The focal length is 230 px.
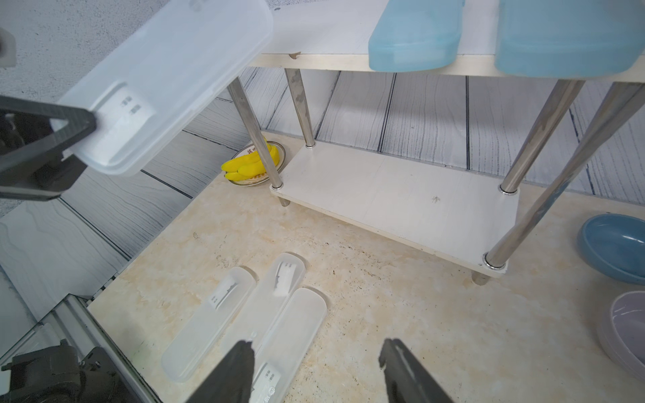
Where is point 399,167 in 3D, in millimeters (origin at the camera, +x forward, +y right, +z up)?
(511, 182, 96)

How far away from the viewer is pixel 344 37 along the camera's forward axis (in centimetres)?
25.5

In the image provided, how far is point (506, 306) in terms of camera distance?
0.372m

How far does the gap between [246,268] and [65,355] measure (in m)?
0.299

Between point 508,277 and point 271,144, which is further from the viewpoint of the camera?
point 271,144

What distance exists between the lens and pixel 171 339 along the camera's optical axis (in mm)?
459

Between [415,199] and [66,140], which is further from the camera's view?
[415,199]

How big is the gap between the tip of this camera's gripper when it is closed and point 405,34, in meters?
0.228

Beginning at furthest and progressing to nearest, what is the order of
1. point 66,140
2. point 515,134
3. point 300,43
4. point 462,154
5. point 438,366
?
point 462,154, point 515,134, point 438,366, point 300,43, point 66,140

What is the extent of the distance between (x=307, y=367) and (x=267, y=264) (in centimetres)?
20.9

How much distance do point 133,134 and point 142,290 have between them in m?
0.489

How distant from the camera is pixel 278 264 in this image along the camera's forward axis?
49.8 cm

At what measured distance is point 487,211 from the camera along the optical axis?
405 millimetres

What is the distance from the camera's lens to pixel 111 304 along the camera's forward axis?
53.6cm

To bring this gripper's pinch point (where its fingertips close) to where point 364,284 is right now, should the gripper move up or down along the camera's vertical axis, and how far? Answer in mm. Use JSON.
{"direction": "down", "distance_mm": 79}

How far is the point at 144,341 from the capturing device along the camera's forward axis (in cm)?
46.6

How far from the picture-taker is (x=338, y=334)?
1.310 ft

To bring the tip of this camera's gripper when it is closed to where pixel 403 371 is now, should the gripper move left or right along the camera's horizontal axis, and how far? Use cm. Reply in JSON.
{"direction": "right", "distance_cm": 2.7}

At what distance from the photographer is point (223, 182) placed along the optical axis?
2.328ft

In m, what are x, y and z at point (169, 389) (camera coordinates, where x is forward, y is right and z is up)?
(0.405, -0.268, -0.295)

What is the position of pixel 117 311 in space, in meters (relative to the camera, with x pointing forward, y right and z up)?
(0.520, -0.465, -0.212)

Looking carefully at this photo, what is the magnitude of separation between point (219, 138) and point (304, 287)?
604 millimetres

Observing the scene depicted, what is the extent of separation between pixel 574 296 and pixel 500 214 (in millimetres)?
156

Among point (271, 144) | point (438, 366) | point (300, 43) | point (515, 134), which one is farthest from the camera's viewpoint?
point (271, 144)

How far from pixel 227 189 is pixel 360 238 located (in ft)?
1.418

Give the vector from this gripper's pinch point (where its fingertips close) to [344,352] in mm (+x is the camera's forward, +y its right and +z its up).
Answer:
(287, 44, -168)

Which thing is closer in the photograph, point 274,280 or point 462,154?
point 274,280
